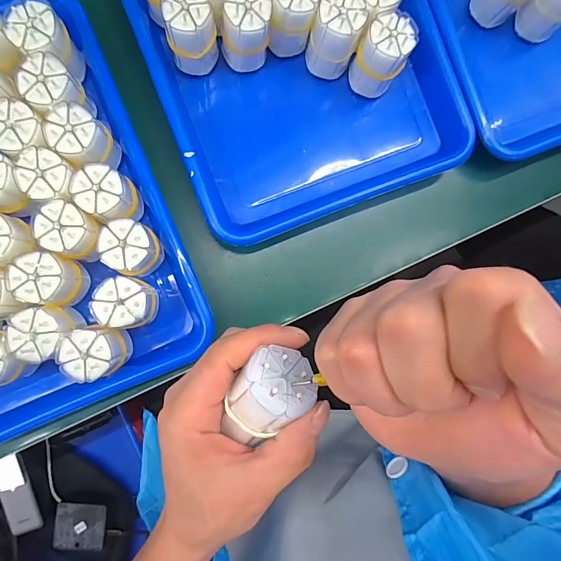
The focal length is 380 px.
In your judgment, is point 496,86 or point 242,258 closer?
point 242,258

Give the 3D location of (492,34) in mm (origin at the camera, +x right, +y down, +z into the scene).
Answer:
(204, -238, 389)

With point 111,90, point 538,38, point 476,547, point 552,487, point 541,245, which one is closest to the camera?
point 476,547

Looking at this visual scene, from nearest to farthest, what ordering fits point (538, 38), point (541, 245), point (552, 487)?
1. point (552, 487)
2. point (538, 38)
3. point (541, 245)

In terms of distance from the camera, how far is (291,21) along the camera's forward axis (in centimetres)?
31.3

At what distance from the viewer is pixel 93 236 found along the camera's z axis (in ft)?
0.92

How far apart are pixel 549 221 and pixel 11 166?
2.265 feet

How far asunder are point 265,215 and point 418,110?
0.18m

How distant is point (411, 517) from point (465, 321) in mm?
206

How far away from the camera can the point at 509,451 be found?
0.13m

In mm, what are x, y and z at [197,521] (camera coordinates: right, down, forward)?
(-43, 125, 193)

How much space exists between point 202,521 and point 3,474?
56.6 cm

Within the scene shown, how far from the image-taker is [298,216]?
13.21 inches

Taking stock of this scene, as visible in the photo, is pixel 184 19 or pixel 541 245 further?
pixel 541 245

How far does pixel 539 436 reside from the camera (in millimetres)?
128

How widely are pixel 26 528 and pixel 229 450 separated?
61.1 centimetres

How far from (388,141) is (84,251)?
0.28 m

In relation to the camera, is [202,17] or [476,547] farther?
[202,17]

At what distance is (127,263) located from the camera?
0.28 meters

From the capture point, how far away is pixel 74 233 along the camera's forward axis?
0.28 metres

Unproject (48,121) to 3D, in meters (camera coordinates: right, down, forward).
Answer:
(-0.170, -0.116, 0.277)

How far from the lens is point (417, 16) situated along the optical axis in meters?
0.35

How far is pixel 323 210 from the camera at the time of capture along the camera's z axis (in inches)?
13.24
